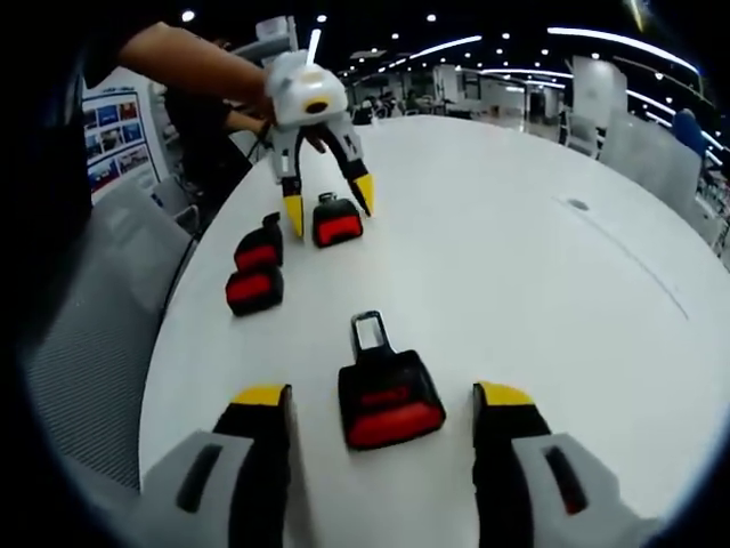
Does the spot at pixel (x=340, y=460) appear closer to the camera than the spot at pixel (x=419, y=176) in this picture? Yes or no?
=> Yes.
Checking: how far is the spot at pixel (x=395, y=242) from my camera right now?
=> 0.243 m.
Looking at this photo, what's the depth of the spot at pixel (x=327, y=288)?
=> 0.207 m.
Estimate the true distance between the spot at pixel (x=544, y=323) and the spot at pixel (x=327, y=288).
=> 0.179 m.
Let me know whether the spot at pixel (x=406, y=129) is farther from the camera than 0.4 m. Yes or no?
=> Yes.
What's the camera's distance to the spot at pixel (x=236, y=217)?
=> 0.389 m.
